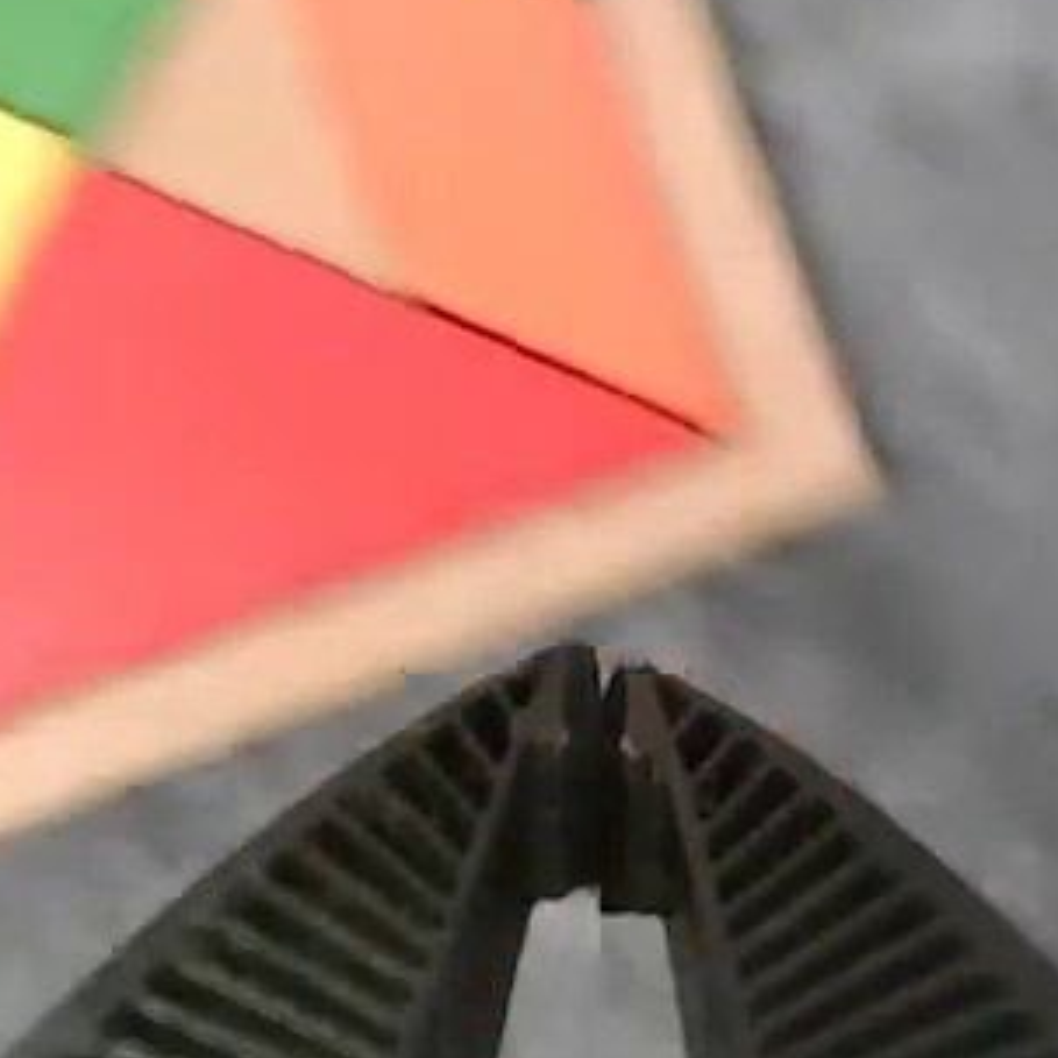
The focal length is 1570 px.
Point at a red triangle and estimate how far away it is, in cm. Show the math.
Position in the image: (200, 431)
Opposite edges: (62, 220), (222, 622)
Span in the image = sqrt((222 - 62)^2 + (622 - 220)^2) = 433 px
Physical span: about 4.2 cm
Distance from the camera = focal length * physical span / span in the image = 1570 * 4.2 / 433 = 15.2 cm
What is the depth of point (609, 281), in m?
0.154
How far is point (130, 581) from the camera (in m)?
0.150
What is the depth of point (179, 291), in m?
0.153
